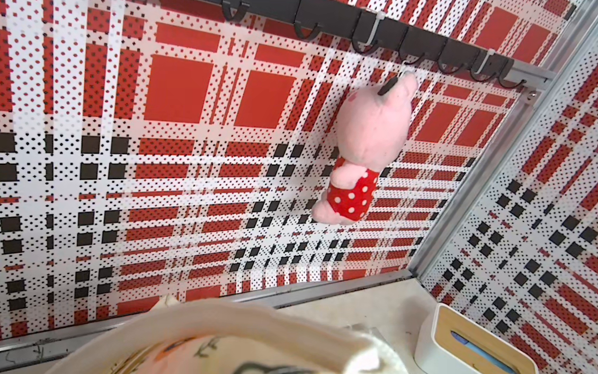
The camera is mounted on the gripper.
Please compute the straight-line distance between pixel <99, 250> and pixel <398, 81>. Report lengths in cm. 42.7 cm
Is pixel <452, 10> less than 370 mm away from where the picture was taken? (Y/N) N
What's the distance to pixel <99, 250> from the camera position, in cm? 44.4 cm
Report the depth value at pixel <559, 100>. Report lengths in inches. 30.0 in
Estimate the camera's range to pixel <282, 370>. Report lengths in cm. 9.1 cm
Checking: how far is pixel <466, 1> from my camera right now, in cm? 54.5 cm
